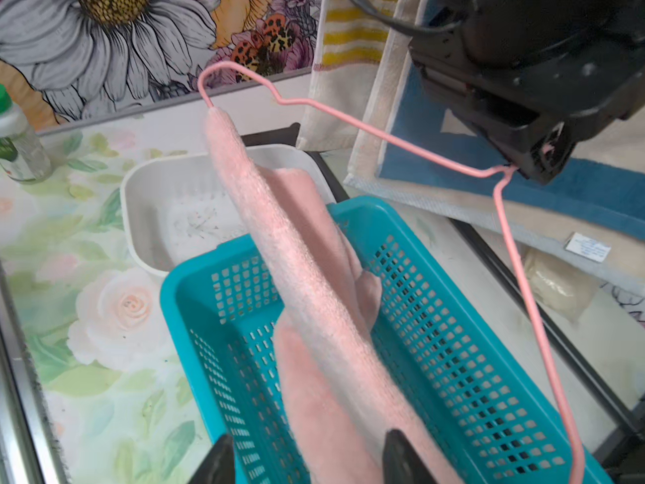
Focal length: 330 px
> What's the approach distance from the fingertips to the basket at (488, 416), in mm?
About 168 mm, forward only.
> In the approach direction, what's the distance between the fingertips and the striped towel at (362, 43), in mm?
Approx. 341 mm.
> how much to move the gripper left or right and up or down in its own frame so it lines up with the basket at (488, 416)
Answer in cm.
The gripper should go 17.5 cm right and 19.3 cm down.
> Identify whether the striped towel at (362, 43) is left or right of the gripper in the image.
It's right for the striped towel at (362, 43).
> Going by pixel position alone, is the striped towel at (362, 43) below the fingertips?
No.
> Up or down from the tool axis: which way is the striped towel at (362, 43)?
You'd move up.
